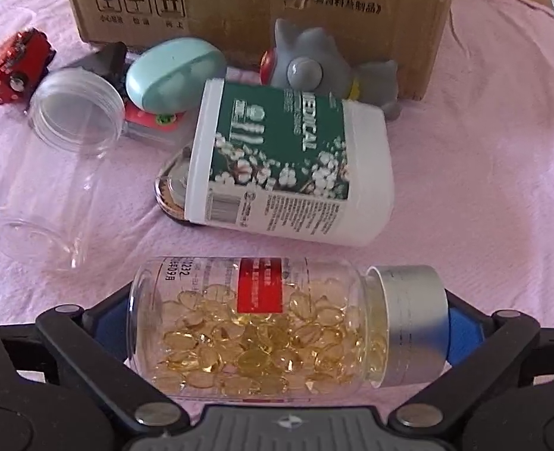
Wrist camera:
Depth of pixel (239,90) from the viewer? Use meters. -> ~0.185 meters.
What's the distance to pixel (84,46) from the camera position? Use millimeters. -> ~291 millimeters.
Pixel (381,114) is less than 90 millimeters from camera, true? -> No.
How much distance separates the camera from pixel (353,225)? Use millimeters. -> ~180 millimeters.
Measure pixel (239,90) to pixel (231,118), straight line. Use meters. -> ~0.018 meters.
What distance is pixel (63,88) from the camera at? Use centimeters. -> ~19.7 centimeters.
